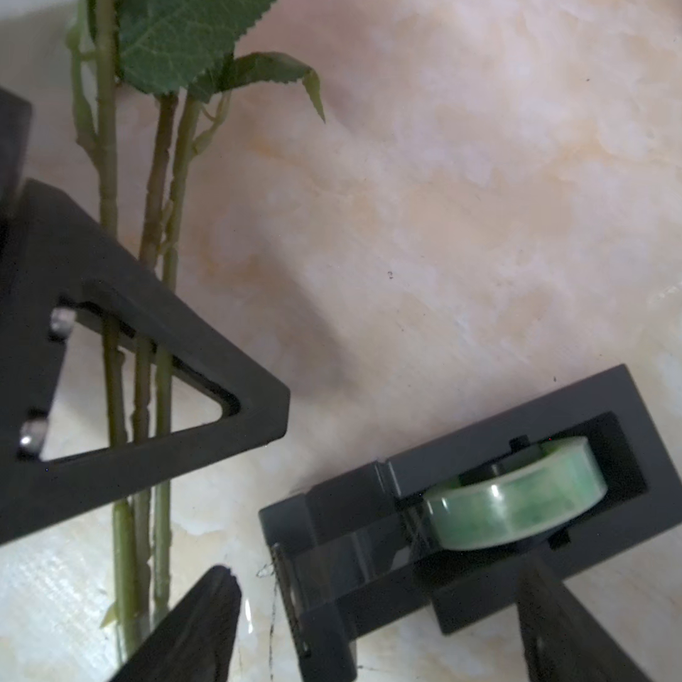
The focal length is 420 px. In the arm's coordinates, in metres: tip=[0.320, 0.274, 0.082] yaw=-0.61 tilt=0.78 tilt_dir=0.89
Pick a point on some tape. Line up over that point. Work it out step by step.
Tape: pixel (514, 493)
Going straight down, the gripper lands at: (373, 575)
Offset right in the image: about 0.034 m
Offset up in the image: about 0.019 m
Image right, in the arm's axes = (cos(yaw), sin(yaw)) = (cos(-0.61), sin(-0.61)) = (0.820, -0.573)
Image up, in the arm's axes = (-sin(yaw), cos(yaw)) = (0.573, 0.820)
Move = offset right * image right + offset up * image up = 0.034 * (0.820, -0.573) + 0.019 * (0.573, 0.820) = (0.039, -0.004) m
Target = tip + move = (0.320, 0.274) + (0.039, -0.004) = (0.359, 0.270) m
Length of the move = sqrt(0.039^2 + (-0.004)^2) = 0.039 m
Lined up already (within 0.02 m)? 0.039 >= 0.02, so no
